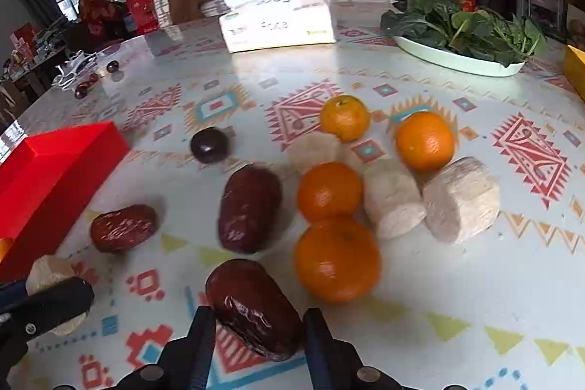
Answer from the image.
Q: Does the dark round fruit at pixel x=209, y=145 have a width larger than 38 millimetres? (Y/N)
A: N
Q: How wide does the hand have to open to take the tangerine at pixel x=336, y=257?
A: 35 millimetres
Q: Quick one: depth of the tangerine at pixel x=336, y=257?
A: 114 millimetres
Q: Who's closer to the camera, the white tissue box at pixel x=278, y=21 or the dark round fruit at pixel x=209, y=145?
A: the dark round fruit
